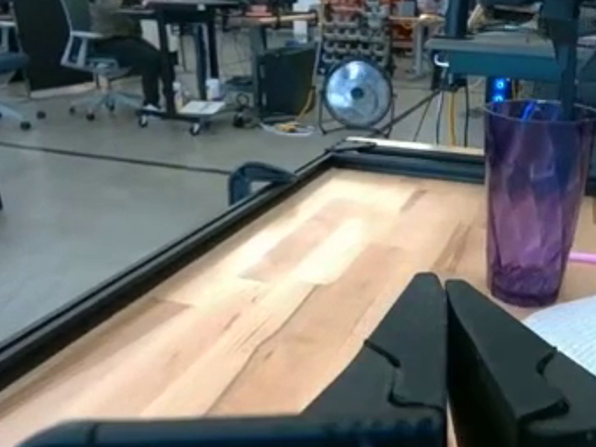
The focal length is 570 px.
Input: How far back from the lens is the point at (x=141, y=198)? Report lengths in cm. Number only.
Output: 258.9
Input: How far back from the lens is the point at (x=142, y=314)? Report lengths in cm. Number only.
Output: 38.7
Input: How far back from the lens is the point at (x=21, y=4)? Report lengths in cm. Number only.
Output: 405.0
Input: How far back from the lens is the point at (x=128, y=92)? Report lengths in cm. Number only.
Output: 417.9
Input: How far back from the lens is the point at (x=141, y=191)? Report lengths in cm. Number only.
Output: 264.5
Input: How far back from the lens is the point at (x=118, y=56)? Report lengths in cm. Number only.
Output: 375.0
